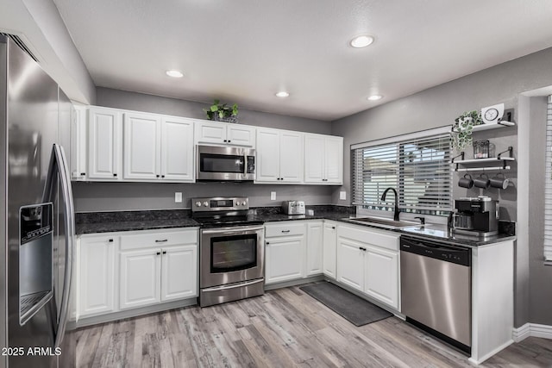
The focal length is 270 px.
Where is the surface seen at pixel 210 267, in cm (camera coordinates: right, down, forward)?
(-74, 94, 301)

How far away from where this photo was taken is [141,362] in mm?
2059

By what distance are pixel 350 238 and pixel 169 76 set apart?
279 cm

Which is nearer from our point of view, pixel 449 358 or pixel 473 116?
pixel 449 358

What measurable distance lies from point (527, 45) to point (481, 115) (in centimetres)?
60

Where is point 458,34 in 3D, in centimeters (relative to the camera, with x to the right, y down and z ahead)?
(138, -113, 202)

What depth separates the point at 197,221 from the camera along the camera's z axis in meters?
3.23

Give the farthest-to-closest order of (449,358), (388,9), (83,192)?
1. (83,192)
2. (449,358)
3. (388,9)

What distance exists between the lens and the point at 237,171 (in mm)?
3488

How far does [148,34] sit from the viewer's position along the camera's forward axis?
2072 mm

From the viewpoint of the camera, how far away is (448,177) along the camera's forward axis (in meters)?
2.98

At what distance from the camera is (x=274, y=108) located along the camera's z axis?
396 cm

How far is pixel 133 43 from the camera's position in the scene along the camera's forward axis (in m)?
2.20

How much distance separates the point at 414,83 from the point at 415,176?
1120 millimetres

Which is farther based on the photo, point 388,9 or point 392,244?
point 392,244

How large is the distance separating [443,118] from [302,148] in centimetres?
184

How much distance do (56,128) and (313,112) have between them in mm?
3469

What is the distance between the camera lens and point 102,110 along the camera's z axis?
9.30 ft

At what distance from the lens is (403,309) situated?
8.82ft

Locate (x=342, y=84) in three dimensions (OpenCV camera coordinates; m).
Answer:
(0.76, -1.13, 3.06)

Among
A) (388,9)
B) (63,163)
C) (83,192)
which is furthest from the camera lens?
(83,192)

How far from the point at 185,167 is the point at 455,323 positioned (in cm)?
310

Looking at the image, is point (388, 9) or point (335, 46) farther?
point (335, 46)
